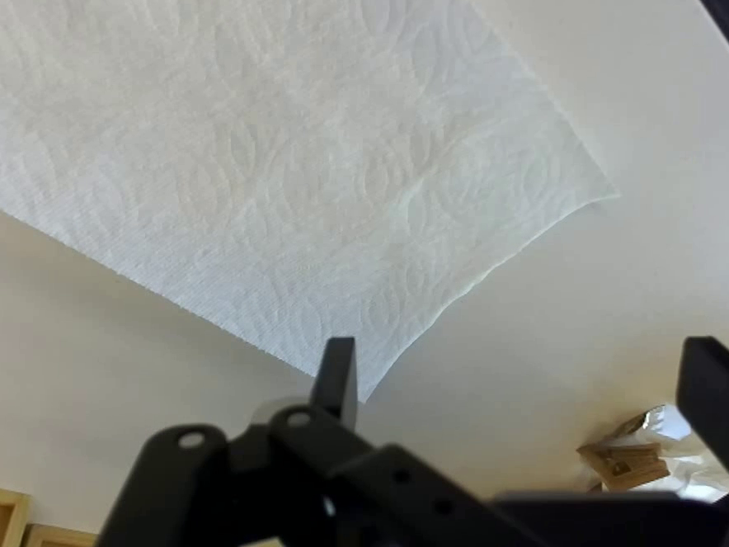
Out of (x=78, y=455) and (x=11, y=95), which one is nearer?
(x=11, y=95)

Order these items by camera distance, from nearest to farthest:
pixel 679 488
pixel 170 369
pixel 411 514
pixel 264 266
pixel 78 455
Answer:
pixel 411 514
pixel 264 266
pixel 170 369
pixel 78 455
pixel 679 488

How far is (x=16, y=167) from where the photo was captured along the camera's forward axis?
0.786ft

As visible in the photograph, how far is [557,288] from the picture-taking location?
0.32 meters

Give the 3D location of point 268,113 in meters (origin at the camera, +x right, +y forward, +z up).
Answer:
(-0.037, 0.238, 0.062)

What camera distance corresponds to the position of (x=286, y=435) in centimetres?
11.1

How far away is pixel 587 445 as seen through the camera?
421 millimetres

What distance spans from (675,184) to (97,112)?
0.26 metres

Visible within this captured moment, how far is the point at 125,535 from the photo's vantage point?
0.288 feet

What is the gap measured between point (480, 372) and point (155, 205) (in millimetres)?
203

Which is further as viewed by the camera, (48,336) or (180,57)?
(48,336)

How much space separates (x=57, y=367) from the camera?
30.6 cm

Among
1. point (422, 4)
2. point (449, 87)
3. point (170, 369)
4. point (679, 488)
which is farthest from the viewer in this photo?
point (679, 488)

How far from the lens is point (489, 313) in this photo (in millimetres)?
325

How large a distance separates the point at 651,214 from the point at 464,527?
0.26 metres

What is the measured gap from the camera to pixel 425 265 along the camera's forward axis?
296 millimetres

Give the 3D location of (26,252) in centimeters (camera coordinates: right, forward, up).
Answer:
(-14.1, 26.5, 0.9)

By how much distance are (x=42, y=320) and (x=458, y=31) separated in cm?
22.3

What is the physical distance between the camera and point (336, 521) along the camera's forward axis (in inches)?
3.84

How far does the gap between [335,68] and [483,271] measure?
0.417 feet

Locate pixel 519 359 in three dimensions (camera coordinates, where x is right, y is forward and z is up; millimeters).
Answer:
(92, 352, -51)

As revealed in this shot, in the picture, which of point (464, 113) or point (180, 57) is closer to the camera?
point (180, 57)

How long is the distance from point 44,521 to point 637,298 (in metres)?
0.37
